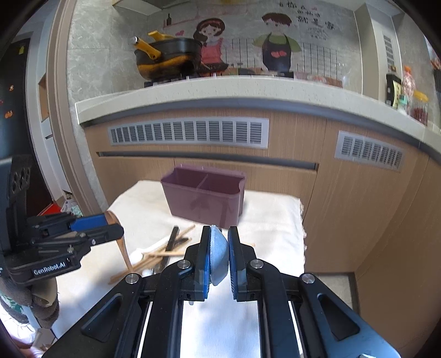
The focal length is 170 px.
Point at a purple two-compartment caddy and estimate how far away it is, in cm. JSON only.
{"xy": [204, 200], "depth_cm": 35.4}
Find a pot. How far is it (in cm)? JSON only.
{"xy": [167, 60], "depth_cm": 51.4}
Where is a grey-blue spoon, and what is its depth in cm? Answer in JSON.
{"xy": [218, 256], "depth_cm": 9.9}
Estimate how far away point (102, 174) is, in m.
0.697
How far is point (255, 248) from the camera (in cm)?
33.0
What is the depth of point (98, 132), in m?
0.568
